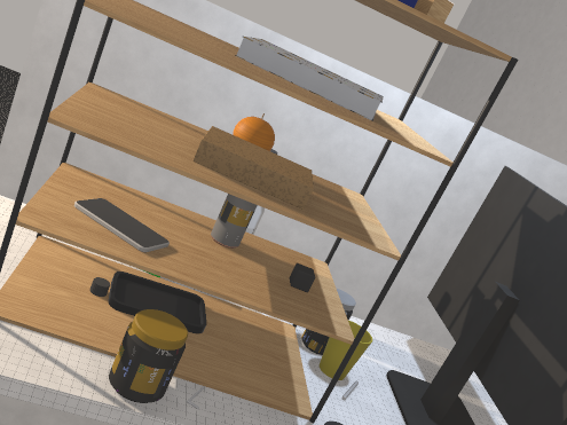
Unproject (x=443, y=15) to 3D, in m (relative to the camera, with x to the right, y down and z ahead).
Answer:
(0.224, -0.275, 0.913)

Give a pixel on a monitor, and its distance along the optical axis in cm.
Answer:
(527, 321), 103.8 cm

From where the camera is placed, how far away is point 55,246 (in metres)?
1.135

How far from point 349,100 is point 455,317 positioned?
0.554 m

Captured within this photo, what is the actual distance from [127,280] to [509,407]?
67.7cm

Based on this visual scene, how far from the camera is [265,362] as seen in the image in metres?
1.082

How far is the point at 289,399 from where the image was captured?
1.009 metres

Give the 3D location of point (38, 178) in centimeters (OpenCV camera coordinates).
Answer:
(-55.5, -7.8, 142.6)

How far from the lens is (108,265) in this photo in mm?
1158

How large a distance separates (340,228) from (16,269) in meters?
0.528

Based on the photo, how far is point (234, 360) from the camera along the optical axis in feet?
3.428

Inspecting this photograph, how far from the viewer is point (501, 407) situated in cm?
101.3

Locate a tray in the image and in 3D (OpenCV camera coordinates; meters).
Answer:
[158,297], at (-0.224, 0.152, 1.123)

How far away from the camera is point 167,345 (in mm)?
822

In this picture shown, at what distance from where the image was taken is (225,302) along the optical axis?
1.222 m

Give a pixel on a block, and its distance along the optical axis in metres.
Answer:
(433, 5), 0.884 metres

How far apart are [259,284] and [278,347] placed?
0.213 meters
